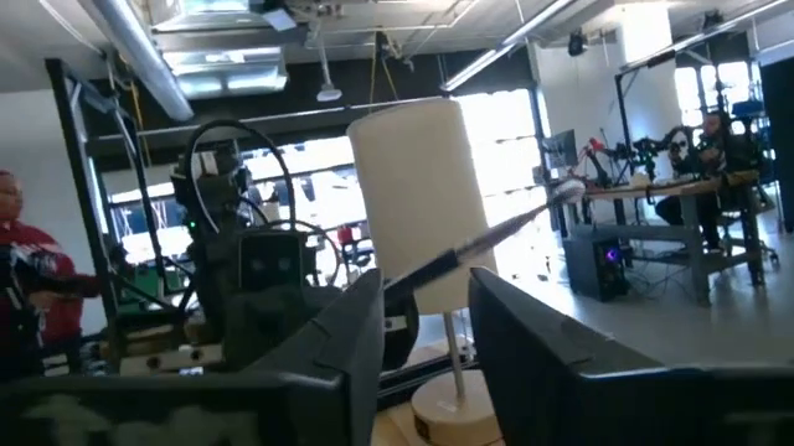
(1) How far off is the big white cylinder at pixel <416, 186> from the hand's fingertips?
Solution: roughly 0.365 m
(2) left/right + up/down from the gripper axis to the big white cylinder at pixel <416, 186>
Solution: 0.013 m to the right; 0.074 m down
